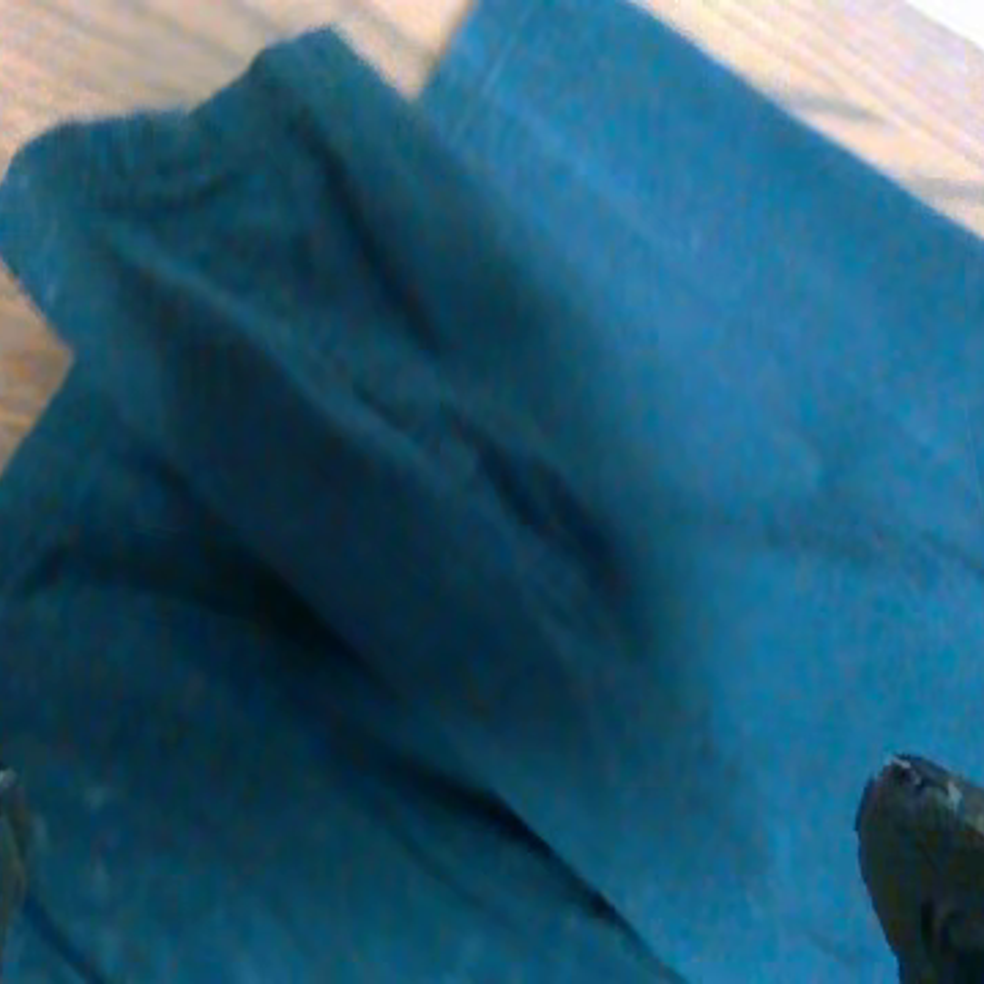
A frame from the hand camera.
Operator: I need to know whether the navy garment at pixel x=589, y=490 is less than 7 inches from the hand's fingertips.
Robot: yes
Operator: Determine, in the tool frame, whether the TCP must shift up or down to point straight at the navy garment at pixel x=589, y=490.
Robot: down
